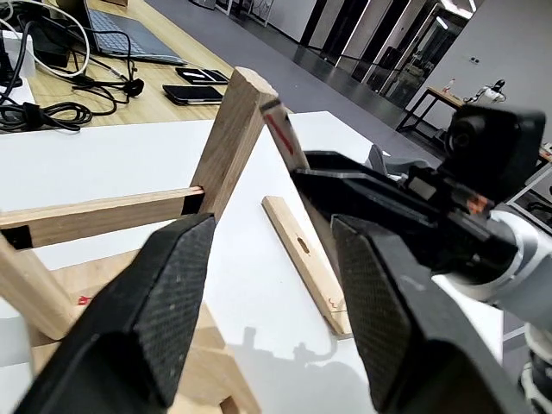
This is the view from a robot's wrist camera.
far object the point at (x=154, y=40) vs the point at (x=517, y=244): point at (x=154, y=40)
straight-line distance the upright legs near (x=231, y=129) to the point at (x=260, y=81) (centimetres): 3.7
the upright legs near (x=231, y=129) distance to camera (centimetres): 18.4
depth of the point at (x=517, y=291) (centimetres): 18.4
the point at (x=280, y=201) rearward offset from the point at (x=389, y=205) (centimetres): 30.2
